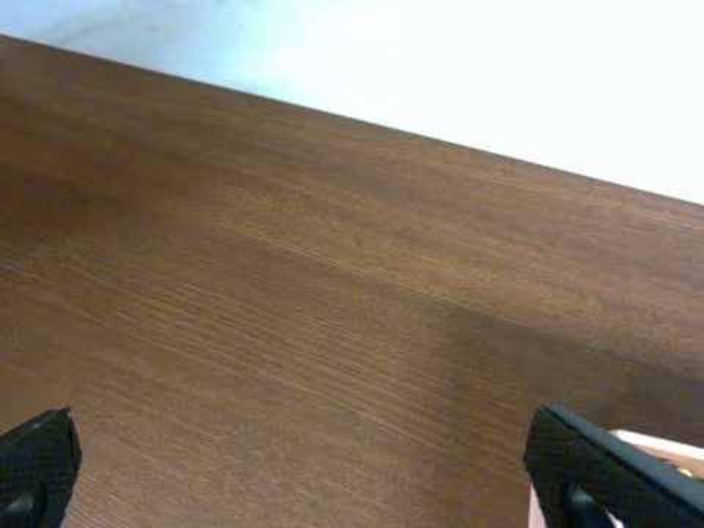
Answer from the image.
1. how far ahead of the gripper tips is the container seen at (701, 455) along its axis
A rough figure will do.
Roughly 8 centimeters.
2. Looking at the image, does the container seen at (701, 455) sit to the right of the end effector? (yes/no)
Yes.
